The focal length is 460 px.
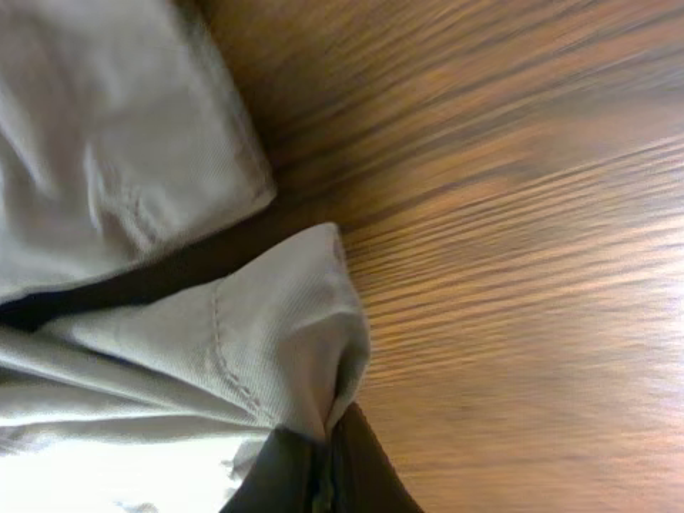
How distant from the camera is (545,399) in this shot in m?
0.116

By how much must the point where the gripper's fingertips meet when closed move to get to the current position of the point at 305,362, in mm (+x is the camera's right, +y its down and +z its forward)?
(-4, -10, 11)

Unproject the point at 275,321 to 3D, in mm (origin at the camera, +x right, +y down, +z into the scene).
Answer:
(-15, 14, 102)

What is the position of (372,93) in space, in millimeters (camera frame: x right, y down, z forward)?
(6, -35, 100)

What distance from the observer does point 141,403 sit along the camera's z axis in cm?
12.9

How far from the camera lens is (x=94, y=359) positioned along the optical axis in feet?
0.420

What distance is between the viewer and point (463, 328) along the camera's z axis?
115mm

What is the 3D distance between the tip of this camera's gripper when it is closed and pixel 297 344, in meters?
0.018

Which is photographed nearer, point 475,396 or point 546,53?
point 546,53

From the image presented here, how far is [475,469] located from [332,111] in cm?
10.3

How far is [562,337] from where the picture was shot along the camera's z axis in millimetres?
109

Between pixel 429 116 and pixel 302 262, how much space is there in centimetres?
4.1

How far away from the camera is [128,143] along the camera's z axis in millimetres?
106

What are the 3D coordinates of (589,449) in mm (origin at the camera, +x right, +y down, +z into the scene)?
(61, 48, 118)

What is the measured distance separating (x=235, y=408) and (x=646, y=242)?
0.102 meters

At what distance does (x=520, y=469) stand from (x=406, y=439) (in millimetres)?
31

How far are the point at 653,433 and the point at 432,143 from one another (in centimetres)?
8.6

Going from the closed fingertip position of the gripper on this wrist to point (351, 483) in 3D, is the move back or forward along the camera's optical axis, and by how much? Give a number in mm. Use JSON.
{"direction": "back", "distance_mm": 34}

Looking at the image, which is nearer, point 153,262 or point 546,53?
point 546,53

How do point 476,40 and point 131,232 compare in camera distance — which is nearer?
point 476,40

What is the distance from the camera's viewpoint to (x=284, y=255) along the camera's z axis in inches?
3.97

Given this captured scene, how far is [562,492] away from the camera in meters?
0.124

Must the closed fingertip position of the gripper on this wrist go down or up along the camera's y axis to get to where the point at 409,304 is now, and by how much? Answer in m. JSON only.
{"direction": "up", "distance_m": 0.023}

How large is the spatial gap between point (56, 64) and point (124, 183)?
3.0 centimetres

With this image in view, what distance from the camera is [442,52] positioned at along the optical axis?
94 mm
